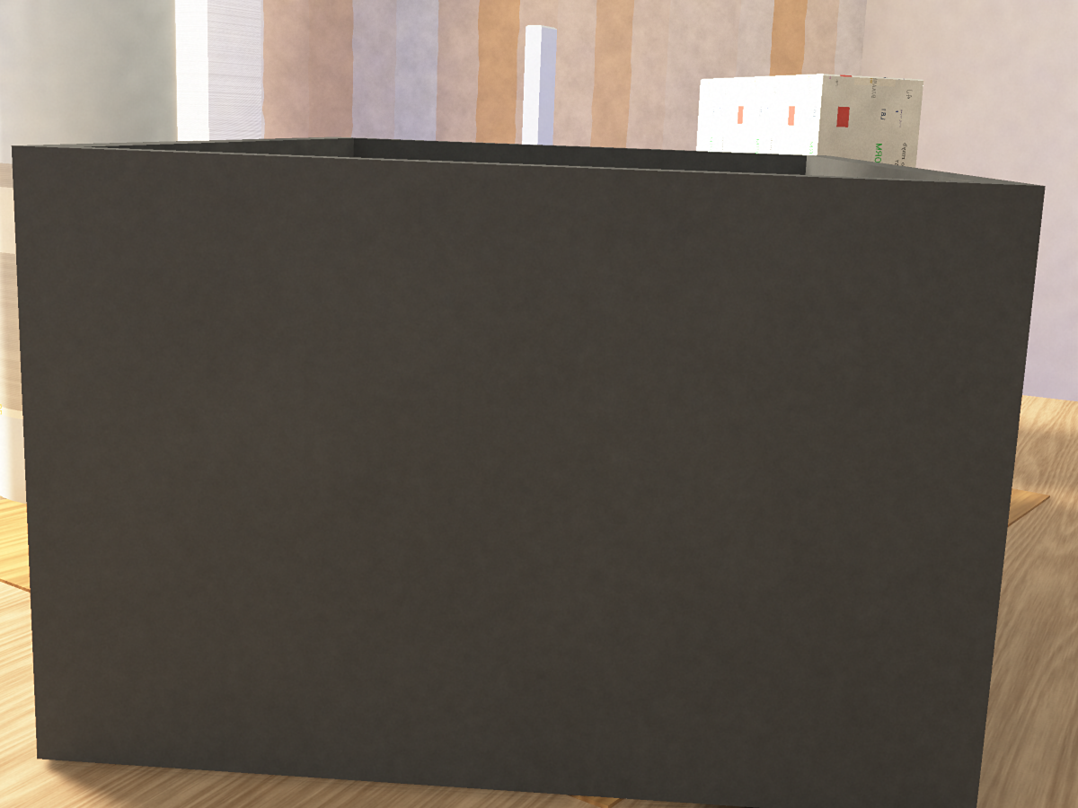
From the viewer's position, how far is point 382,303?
34.8cm

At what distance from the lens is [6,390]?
61.9 centimetres

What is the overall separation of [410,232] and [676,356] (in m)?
0.07

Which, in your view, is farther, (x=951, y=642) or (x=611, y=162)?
(x=611, y=162)

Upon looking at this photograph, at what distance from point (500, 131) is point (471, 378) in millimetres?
3978

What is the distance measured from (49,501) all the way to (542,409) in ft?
0.45

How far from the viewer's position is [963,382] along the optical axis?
34.2 centimetres

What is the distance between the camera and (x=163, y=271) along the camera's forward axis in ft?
1.15

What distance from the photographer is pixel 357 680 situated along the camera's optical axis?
37.0 cm

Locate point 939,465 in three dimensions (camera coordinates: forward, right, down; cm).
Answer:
(34.7, 10.3, 1.6)

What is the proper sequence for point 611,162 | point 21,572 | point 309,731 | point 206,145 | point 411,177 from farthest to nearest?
point 611,162, point 21,572, point 206,145, point 309,731, point 411,177

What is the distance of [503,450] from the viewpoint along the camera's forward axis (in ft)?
1.16

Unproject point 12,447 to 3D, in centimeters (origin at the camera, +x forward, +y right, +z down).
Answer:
(62.4, -24.3, 2.0)

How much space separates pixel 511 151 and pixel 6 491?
0.980ft

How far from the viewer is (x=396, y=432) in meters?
0.35

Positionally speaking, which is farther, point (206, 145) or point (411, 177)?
point (206, 145)

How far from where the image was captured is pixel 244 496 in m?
0.36

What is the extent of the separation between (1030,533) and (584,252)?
15.20 inches

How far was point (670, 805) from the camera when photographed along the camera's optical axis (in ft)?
1.22

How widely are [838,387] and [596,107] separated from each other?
13.522 ft

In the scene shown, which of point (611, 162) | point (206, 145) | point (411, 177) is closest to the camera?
point (411, 177)

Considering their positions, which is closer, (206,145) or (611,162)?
(206,145)

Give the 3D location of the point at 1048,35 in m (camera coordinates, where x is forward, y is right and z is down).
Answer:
(3.951, 1.489, -1.077)
